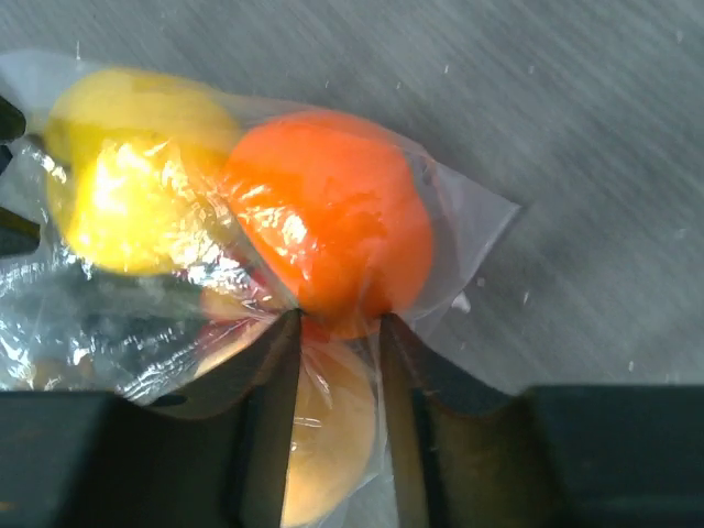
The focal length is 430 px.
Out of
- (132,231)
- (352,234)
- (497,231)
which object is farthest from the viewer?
(497,231)

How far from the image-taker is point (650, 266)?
0.155 m

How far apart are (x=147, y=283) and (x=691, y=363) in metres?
0.203

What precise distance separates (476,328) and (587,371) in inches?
1.77

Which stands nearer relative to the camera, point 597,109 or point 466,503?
point 466,503

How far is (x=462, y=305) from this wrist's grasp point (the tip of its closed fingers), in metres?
0.065

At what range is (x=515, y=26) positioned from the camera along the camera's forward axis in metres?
0.165

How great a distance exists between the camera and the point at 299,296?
138mm

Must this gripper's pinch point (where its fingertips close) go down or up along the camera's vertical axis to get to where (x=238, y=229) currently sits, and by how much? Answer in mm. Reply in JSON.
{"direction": "up", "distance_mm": 31}

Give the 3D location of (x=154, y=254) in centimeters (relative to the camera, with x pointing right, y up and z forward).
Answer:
(-6.9, 0.5, 15.5)

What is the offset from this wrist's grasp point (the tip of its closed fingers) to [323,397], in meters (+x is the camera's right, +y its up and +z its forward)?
(-0.006, -0.027, 0.002)

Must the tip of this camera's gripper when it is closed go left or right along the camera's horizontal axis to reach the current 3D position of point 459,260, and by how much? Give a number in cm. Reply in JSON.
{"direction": "right", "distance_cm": 5.0}

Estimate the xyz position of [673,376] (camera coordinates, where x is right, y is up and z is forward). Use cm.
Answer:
(12.0, -3.9, 15.6)

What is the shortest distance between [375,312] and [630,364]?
10.2 cm

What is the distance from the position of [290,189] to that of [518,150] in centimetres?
9.5

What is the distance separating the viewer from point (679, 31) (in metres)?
0.143

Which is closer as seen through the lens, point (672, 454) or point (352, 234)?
point (672, 454)

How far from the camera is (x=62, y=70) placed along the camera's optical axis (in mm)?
280

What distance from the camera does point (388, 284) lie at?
0.454 ft

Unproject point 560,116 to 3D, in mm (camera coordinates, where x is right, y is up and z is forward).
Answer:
(81, 58, 162)

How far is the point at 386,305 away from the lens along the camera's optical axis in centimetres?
14.2

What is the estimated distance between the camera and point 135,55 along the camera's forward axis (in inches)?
10.00

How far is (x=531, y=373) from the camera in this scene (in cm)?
17.8

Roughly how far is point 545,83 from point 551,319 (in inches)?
3.60

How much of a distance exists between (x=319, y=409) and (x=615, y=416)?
0.127m

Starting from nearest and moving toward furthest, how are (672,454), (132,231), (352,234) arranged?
(672,454) < (352,234) < (132,231)

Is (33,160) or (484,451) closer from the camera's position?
(484,451)
